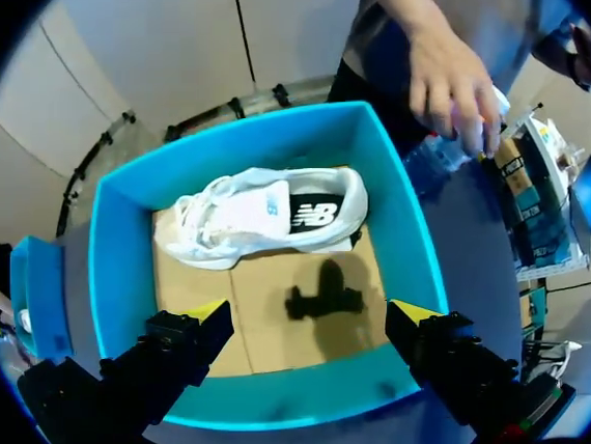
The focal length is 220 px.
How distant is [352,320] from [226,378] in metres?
0.204

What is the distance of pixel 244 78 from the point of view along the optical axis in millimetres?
1170

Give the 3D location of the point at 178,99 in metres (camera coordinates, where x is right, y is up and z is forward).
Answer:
(-0.775, 0.797, 1.112)

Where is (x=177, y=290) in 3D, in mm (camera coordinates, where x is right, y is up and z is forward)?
(-186, -107, 295)

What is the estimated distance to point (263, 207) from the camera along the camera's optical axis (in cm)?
22.7

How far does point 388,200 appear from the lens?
0.737 ft

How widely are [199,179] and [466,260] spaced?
448 mm

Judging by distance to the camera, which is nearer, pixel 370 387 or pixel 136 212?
pixel 370 387

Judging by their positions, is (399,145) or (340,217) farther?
(399,145)

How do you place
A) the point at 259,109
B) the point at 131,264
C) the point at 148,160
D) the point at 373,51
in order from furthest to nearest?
the point at 259,109
the point at 373,51
the point at 131,264
the point at 148,160

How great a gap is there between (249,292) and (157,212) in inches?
8.74

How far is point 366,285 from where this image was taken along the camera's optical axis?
11.22 inches

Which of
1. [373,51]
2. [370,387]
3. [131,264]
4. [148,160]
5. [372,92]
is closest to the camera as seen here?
[370,387]

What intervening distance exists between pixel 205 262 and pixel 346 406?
0.243 metres

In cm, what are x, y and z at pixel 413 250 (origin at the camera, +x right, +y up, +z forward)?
(11.4, -2.8, 19.0)

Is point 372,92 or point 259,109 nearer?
point 372,92

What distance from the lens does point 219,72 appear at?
3.457 ft

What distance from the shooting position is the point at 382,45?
256 millimetres

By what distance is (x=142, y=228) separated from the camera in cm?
30.2

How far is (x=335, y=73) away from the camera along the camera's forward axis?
4.360ft

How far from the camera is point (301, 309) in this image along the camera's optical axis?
0.281 meters

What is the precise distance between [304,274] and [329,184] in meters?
0.127

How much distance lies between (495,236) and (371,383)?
0.363m
